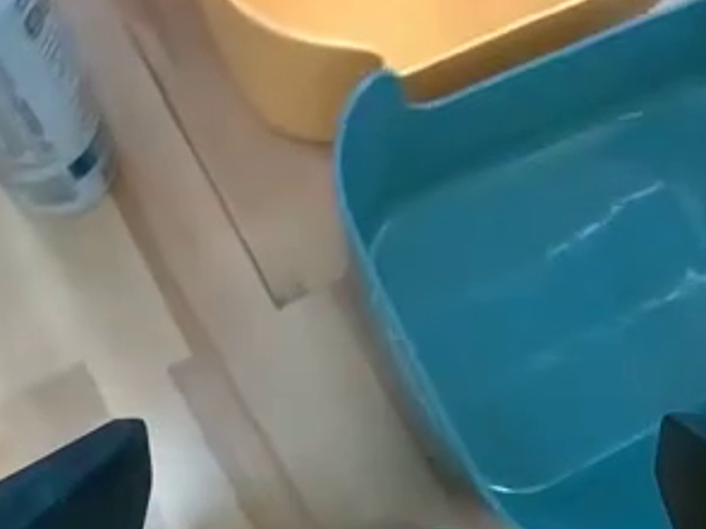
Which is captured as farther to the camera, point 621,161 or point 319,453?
point 621,161

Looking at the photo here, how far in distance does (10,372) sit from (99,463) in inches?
11.10

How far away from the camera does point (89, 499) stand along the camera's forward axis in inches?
3.29

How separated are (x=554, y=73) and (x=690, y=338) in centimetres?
14.4

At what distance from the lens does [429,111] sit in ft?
1.033

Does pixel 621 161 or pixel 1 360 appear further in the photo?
pixel 621 161

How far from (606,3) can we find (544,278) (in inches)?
4.91

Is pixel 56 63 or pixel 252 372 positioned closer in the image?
pixel 56 63

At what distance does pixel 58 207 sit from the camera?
352 mm

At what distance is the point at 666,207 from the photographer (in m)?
0.393

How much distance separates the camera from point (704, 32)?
36.7cm

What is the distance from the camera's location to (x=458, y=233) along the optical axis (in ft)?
1.228

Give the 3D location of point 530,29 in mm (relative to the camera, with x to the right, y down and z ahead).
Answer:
(74, -98, 335)

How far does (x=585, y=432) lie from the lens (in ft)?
1.155

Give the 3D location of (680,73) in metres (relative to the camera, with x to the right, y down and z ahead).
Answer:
(0.163, -0.095, 0.395)

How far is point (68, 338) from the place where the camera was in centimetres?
34.7

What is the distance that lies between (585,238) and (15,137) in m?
0.257
